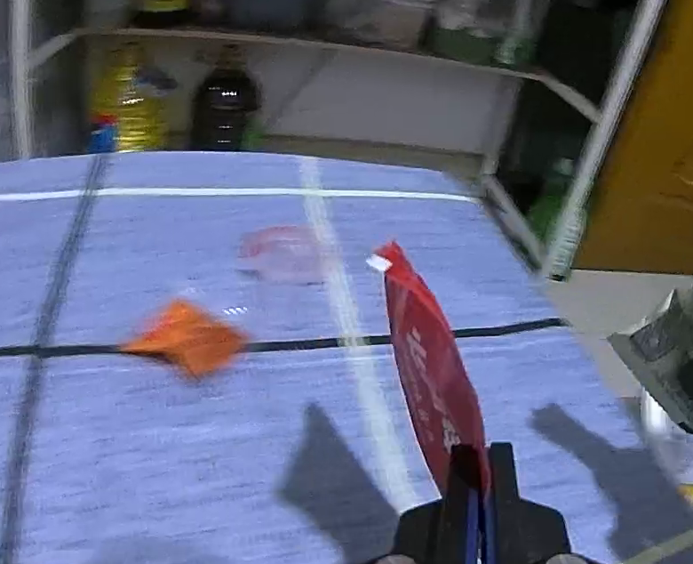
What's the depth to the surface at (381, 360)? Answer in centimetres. 27.8 centimetres.
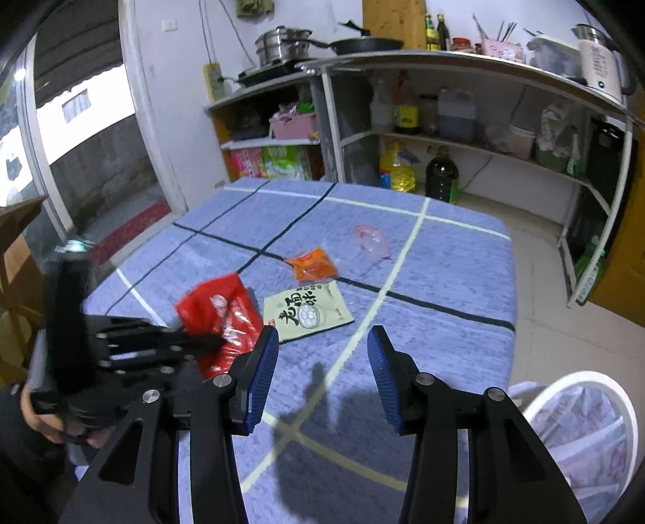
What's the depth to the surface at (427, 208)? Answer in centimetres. 33.5 centimetres.
